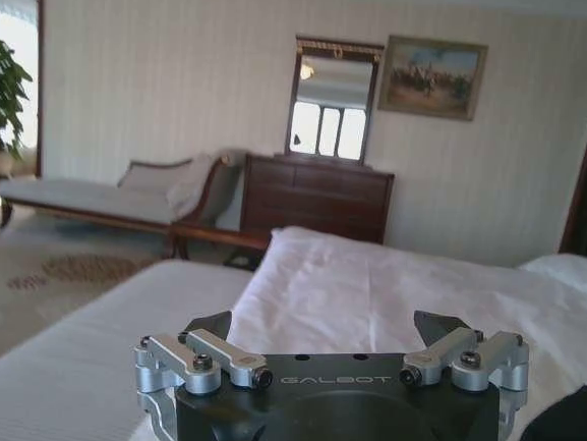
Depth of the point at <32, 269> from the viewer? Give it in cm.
248.5 cm

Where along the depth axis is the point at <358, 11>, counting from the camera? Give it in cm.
326.3 cm

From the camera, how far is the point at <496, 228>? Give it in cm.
339.6 cm

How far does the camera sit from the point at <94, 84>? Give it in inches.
142.6 in

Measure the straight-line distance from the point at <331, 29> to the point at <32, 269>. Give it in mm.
2814 mm

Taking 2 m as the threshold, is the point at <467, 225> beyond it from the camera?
yes

